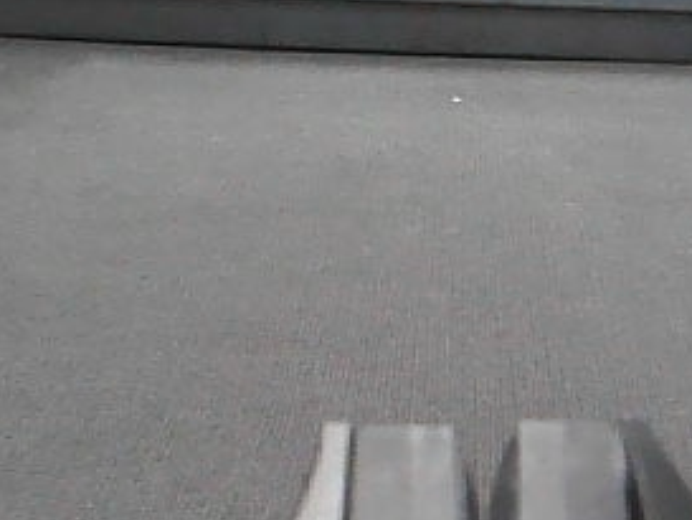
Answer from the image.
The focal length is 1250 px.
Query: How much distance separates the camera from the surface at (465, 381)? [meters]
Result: Close to 0.464m.
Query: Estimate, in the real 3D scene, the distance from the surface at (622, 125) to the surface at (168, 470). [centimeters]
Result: It comes to 42.8cm.
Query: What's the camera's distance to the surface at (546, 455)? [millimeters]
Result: That's 104mm.
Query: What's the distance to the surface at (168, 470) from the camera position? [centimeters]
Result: Approximately 41.4cm.
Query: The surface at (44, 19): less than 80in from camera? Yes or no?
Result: yes
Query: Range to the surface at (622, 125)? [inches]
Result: 29.5in, roughly.
